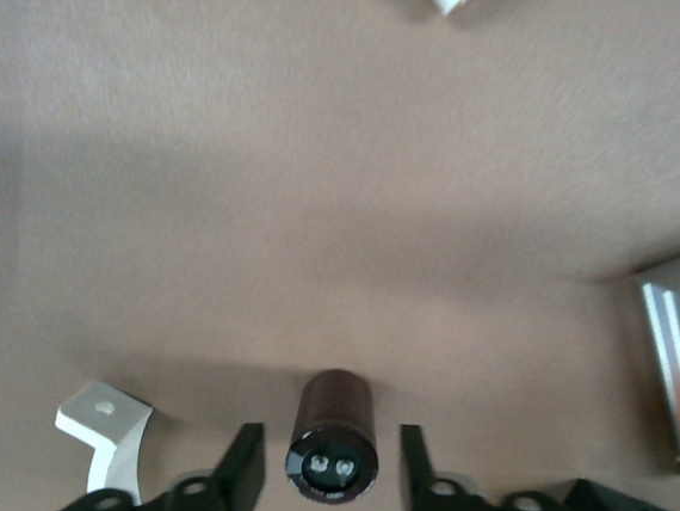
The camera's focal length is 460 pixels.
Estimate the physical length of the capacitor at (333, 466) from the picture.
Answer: ~4.8 centimeters
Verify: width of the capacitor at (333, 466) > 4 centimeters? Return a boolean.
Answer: false
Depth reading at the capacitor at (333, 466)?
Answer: ~14.7 centimeters
